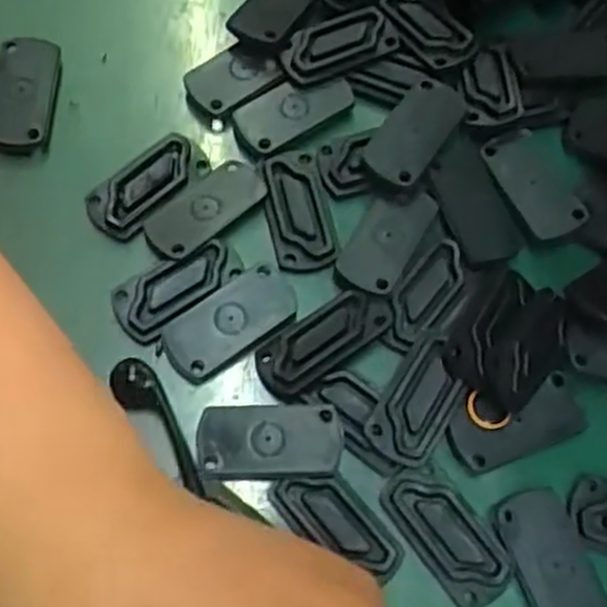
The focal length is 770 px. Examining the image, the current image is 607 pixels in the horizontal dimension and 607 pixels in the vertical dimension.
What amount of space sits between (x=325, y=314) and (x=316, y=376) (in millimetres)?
23

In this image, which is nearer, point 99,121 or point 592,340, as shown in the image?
point 592,340

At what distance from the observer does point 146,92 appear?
1.017ft

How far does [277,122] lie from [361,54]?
4.4 cm

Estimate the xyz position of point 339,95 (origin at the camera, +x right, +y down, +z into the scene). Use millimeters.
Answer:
(14, -83, 306)

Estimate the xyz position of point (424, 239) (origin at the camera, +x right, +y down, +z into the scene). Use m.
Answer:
(0.045, -0.024, 0.288)

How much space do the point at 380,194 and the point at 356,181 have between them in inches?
0.42

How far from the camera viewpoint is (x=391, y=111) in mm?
302

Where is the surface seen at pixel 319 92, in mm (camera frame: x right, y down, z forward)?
(6, -83, 304)

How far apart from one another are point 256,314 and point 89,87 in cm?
11.9

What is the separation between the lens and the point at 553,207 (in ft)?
0.967

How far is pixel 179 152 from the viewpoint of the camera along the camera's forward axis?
294mm

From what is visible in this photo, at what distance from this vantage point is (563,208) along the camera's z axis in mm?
294

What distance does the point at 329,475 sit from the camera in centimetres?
25.8

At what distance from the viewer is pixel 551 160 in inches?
12.01

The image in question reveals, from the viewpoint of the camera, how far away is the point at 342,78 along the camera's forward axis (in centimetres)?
30.5

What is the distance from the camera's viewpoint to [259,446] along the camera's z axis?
0.261 metres

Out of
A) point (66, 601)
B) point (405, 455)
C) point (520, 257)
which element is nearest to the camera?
point (66, 601)

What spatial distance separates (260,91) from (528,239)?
0.117 meters

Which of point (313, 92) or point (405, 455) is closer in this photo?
point (405, 455)

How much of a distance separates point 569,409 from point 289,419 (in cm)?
9.7

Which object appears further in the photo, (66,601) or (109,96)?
(109,96)

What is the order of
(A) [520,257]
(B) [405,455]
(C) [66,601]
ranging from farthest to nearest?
1. (A) [520,257]
2. (B) [405,455]
3. (C) [66,601]
